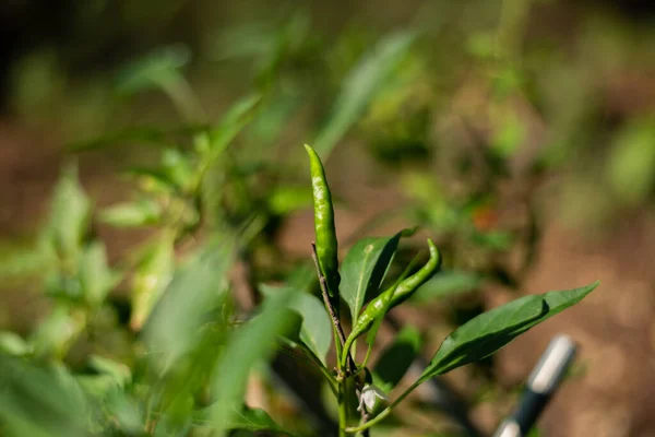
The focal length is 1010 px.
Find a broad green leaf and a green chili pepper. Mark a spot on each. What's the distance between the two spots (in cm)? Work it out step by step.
Broad green leaf: pixel (498, 328), depth ≈ 38.6 cm
Green chili pepper: pixel (324, 225), depth ≈ 37.4 cm
Difference in the image plane ≈ 7.7 cm
Depth difference = 38.6 - 37.4 = 1.2 cm
Distance = √(difference in the image plane² + depth difference²) = √(7.7² + 1.2²) = 7.8 cm
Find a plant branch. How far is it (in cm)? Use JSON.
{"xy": [331, 308], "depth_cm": 37.4}
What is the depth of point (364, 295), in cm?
39.5
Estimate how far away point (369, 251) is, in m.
0.397
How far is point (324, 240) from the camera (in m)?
0.375
